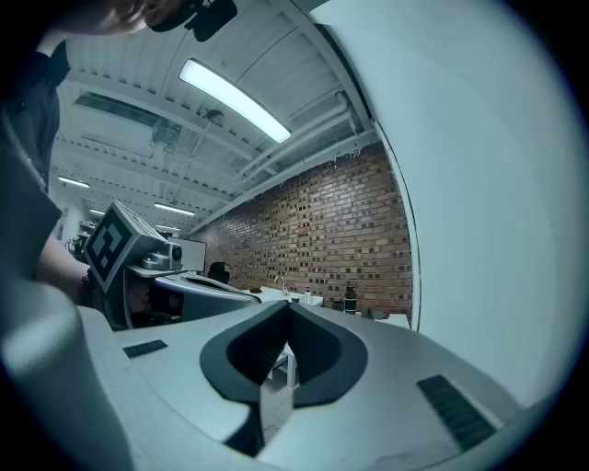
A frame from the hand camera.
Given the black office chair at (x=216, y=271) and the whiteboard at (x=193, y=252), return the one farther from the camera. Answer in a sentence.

My answer is the whiteboard.

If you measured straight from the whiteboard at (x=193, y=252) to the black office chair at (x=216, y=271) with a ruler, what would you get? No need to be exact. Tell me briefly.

Best guess: 2.49 metres.

